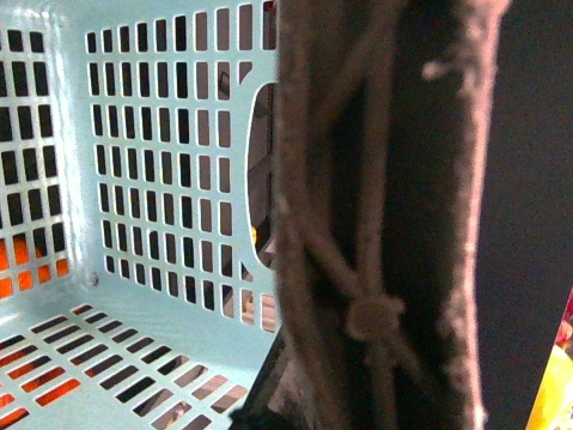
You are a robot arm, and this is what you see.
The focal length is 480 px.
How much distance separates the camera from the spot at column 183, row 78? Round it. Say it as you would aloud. twenty-nine centimetres
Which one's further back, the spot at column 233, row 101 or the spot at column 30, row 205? the spot at column 30, row 205
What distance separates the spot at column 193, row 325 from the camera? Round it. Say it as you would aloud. thirty-three centimetres
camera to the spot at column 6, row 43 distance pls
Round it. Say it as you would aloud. twenty-nine centimetres
